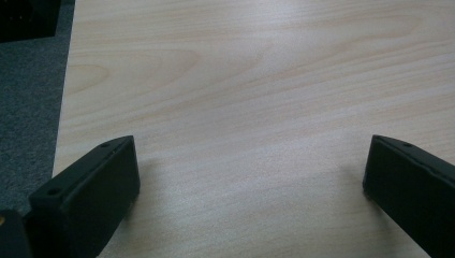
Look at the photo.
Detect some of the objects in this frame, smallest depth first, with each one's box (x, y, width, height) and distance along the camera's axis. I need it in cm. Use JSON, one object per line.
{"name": "black object", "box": [0, 137, 140, 121], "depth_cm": 6.1}
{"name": "black object", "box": [363, 135, 92, 123], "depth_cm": 7.2}

